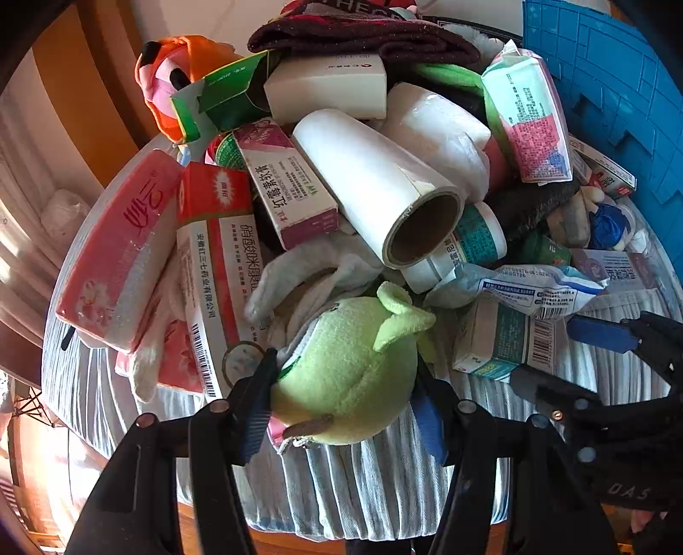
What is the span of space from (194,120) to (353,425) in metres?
0.180

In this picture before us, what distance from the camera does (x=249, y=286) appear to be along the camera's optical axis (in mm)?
119

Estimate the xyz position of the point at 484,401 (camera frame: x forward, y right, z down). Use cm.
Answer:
(12.2, 8.0, 6.3)

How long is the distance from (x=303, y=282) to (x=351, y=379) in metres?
0.054

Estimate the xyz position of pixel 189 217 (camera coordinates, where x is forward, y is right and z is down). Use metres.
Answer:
(0.108, -0.073, -0.034)

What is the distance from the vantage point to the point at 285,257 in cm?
11.3

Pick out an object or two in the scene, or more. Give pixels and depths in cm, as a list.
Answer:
- green plush (350, 367): 8.3 cm

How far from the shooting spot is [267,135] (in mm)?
132

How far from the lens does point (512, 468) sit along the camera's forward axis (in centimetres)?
5.2

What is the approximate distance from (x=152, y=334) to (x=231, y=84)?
0.487ft

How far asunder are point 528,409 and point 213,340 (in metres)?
0.172

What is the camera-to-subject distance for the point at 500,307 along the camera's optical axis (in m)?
0.122

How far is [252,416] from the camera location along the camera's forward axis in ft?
0.238

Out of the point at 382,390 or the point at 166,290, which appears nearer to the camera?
the point at 382,390

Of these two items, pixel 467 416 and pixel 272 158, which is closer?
pixel 467 416

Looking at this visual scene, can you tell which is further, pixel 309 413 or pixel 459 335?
pixel 459 335

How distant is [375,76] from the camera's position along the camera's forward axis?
109 millimetres

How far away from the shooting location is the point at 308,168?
0.392ft
